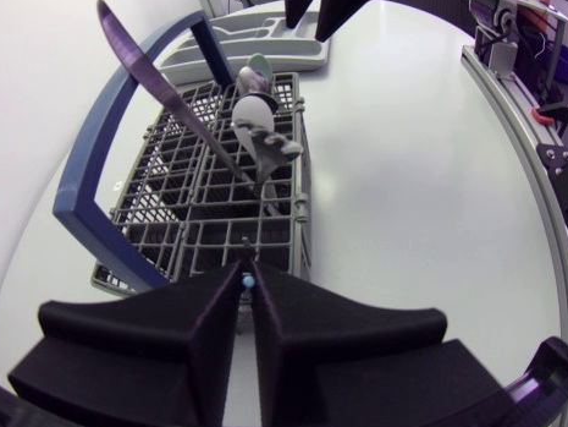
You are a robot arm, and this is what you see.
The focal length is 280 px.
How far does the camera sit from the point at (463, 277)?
approximately 23.0 cm
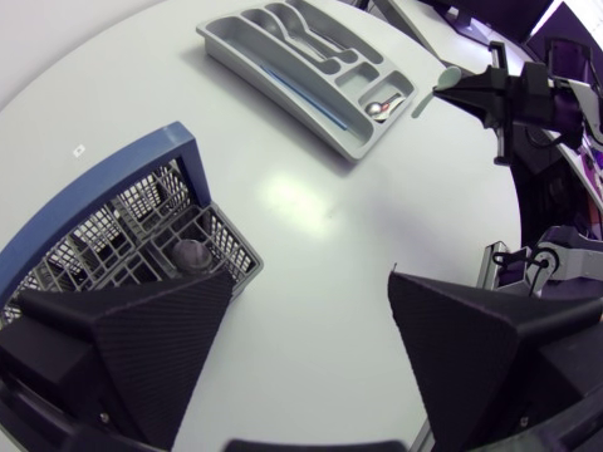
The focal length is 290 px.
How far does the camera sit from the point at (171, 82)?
approximately 38.4 cm
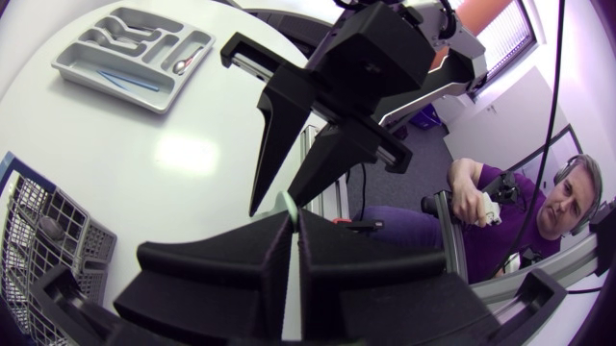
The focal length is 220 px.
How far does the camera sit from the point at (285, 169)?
approximately 42.9 cm
